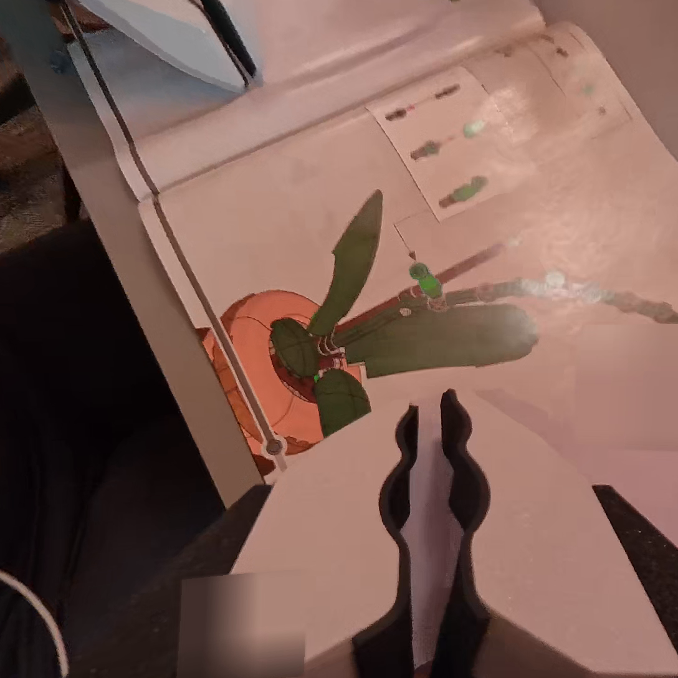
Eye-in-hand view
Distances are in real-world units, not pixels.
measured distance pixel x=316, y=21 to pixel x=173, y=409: 22 cm
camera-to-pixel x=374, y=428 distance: 11 cm
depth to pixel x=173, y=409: 34 cm
